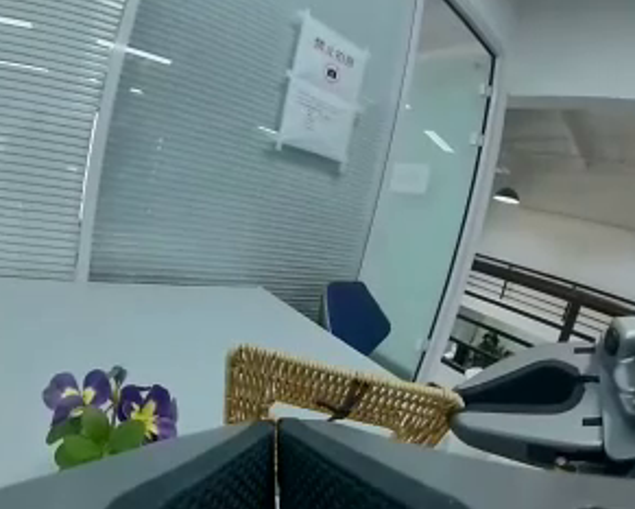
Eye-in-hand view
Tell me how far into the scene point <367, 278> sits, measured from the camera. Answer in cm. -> 151
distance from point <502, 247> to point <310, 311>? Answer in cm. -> 467
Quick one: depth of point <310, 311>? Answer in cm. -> 134
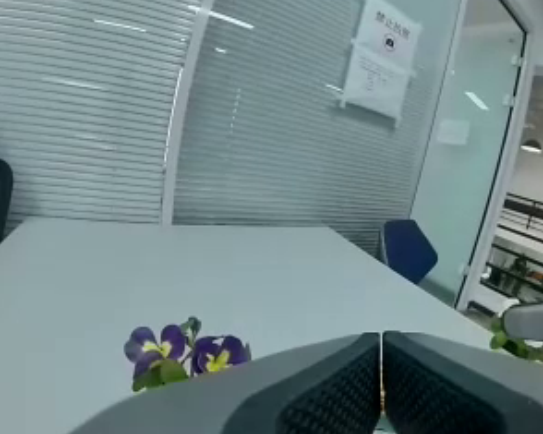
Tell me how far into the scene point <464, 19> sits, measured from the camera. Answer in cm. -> 111
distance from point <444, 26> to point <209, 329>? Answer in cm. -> 153
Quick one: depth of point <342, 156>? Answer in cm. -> 106
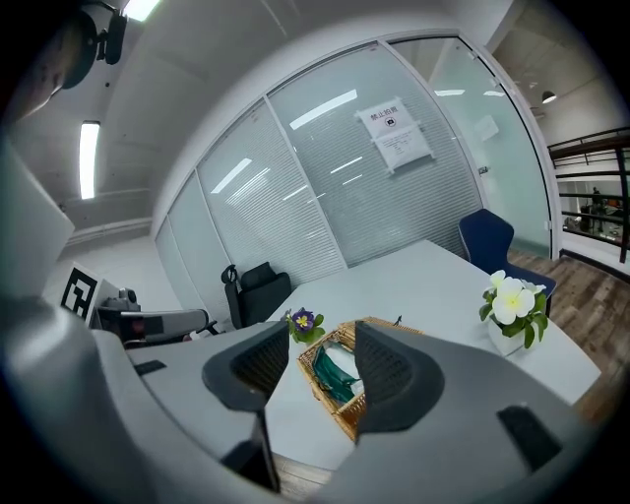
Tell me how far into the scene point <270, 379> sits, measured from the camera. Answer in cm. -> 8
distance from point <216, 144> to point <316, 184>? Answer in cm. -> 124
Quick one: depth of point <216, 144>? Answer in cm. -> 117
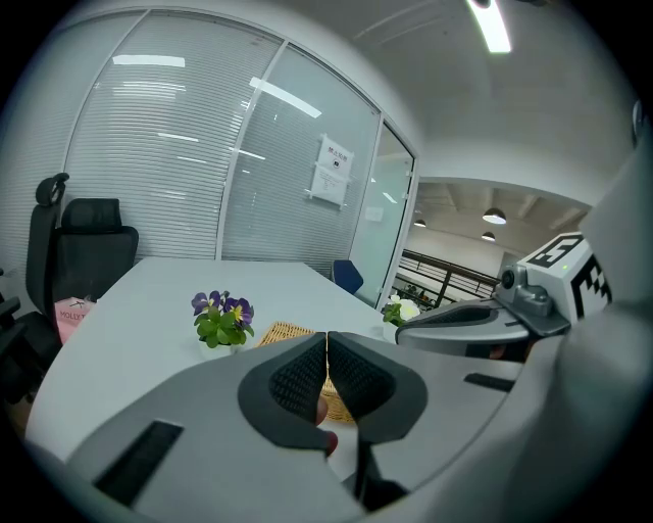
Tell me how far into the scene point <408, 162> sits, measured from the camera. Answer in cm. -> 183
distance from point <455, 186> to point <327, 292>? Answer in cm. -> 518
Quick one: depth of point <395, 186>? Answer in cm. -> 178
